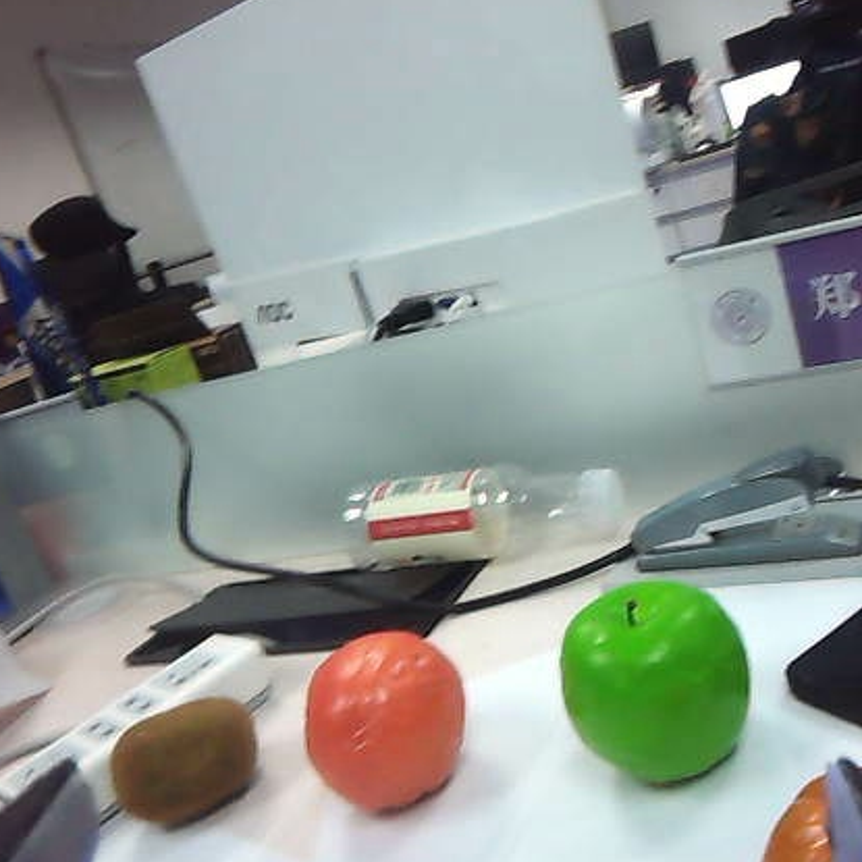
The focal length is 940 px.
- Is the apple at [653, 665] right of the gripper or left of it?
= right
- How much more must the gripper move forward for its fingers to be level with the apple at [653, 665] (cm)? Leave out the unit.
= 20.1
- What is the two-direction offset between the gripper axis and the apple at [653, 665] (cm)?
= 4.8 right, 20.1 down
